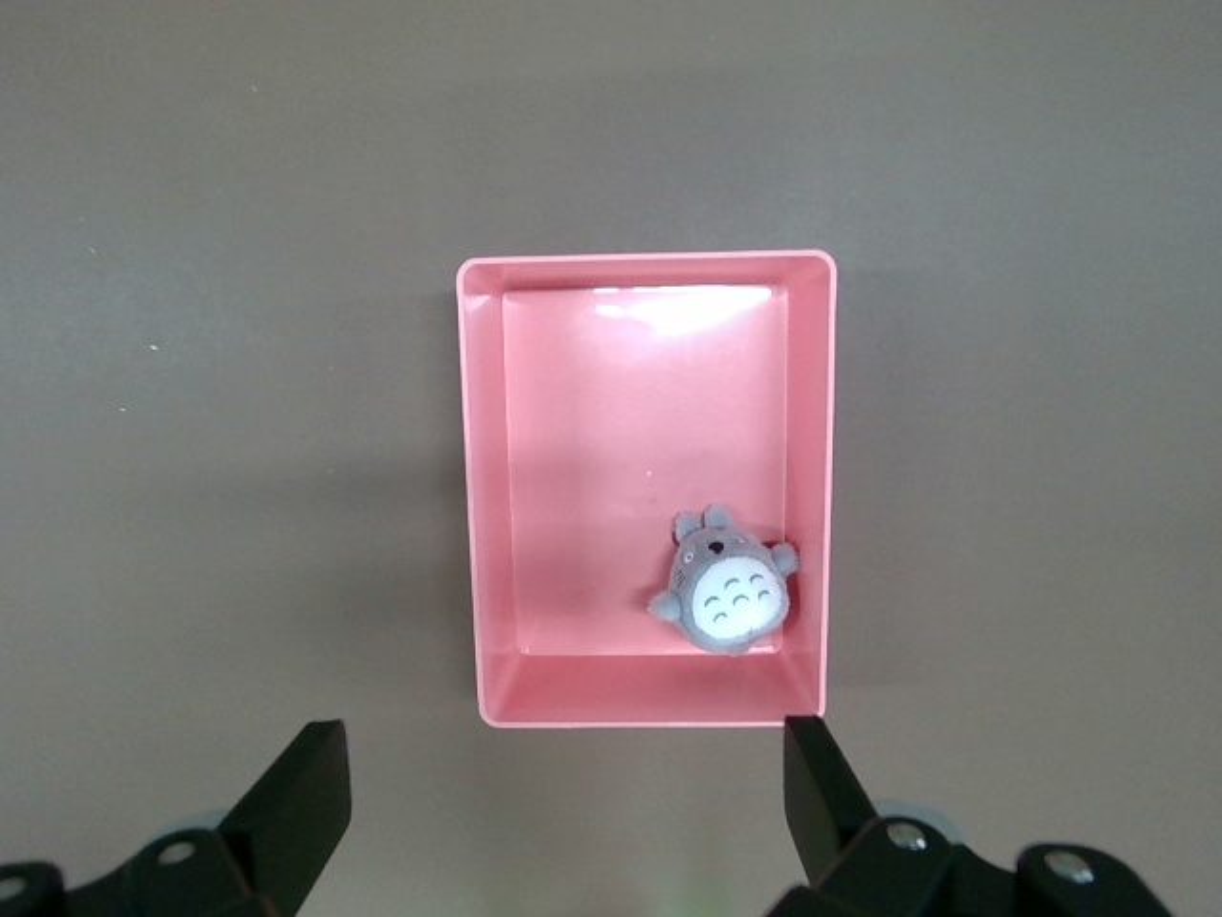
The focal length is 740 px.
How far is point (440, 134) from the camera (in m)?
0.549
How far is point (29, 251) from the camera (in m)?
0.572
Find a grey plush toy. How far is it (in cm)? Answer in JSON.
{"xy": [728, 597], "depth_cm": 52.6}
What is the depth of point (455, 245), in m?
0.561
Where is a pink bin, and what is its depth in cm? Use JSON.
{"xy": [642, 390], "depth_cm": 57.4}
